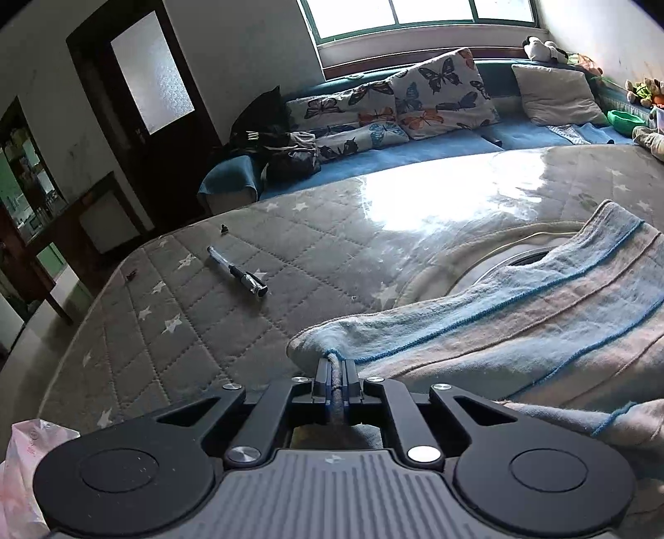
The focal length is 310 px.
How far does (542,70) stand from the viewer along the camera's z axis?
116.6 cm

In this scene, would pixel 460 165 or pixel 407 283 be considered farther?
pixel 460 165

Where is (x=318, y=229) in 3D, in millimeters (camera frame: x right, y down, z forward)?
(-17, -68, 333)

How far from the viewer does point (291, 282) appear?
10.92 inches

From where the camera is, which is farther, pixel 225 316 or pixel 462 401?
pixel 225 316

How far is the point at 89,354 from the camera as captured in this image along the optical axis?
0.293 meters

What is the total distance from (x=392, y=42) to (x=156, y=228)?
2.400 metres

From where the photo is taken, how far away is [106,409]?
22.0 centimetres

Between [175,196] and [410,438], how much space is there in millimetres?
2589

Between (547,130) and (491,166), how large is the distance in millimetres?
1426

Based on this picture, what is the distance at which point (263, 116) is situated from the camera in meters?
1.494

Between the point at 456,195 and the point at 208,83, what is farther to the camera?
the point at 208,83

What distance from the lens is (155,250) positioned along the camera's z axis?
445mm

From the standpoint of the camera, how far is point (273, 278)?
28.9 cm

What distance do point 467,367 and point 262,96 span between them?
6.025 feet

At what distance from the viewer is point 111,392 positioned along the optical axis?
0.771ft

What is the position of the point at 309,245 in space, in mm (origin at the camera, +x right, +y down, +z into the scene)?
(-26, -47, 314)
